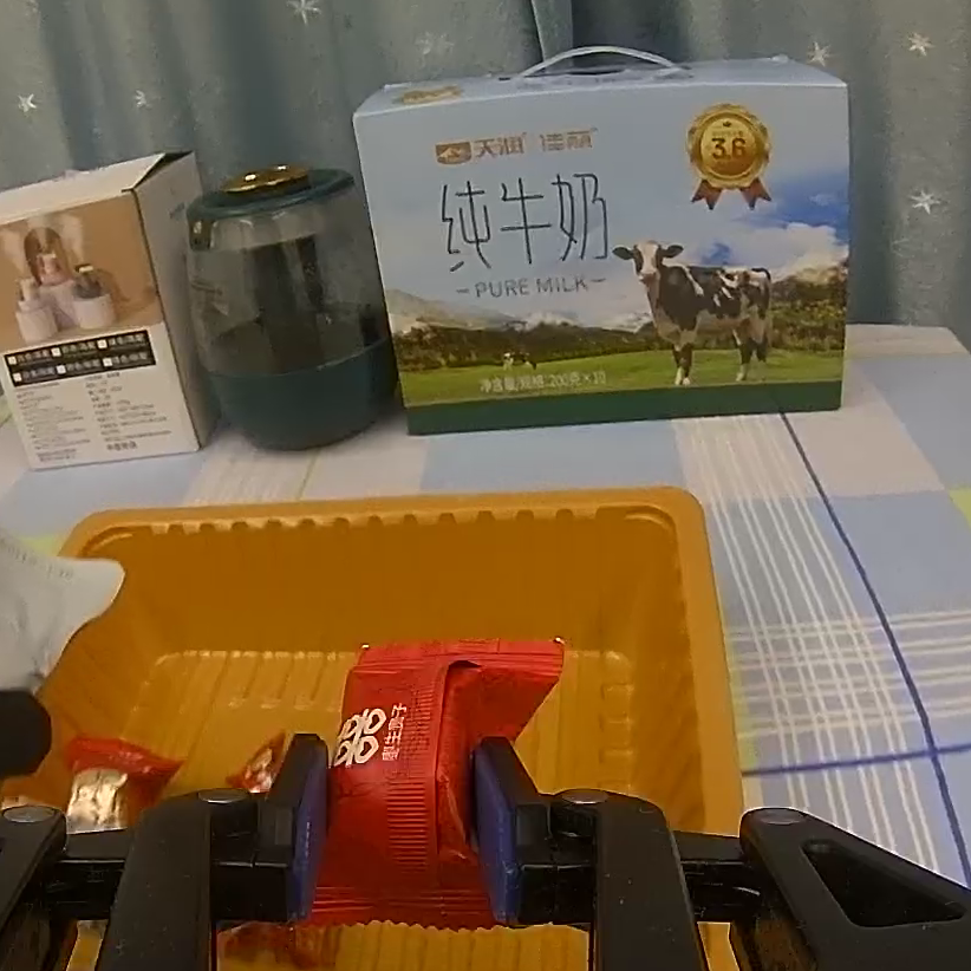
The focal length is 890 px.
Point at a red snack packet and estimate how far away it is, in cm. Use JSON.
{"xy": [438, 735], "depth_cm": 13.9}
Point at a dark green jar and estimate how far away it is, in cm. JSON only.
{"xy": [291, 310], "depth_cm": 49.4}
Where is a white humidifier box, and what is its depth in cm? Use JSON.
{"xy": [90, 315], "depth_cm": 52.4}
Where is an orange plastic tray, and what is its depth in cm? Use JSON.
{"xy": [698, 629], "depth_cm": 27.7}
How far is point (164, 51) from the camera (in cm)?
62.2
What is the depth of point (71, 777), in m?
0.31
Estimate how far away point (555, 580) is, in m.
0.35
